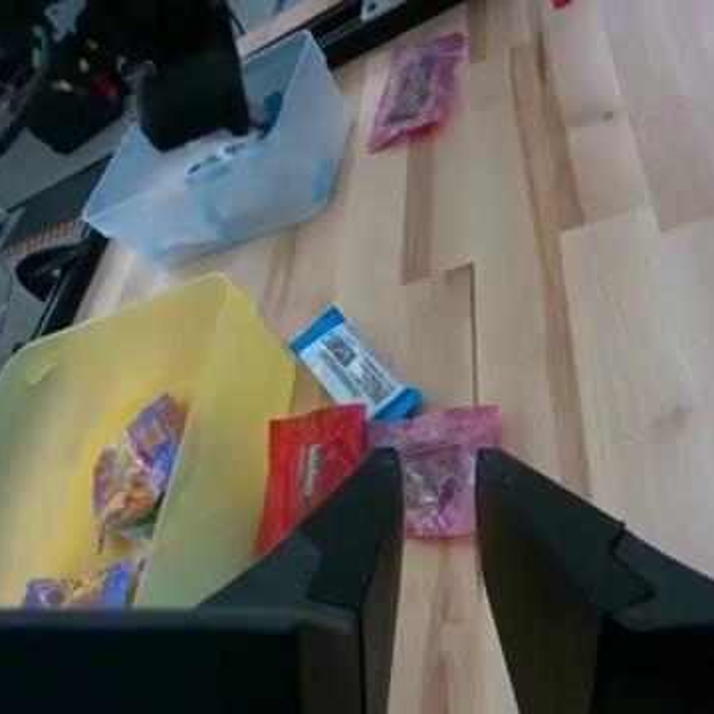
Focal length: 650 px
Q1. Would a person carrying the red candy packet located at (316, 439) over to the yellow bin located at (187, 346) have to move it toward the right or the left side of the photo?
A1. left

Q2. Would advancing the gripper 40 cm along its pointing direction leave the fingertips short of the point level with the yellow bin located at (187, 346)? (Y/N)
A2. N.

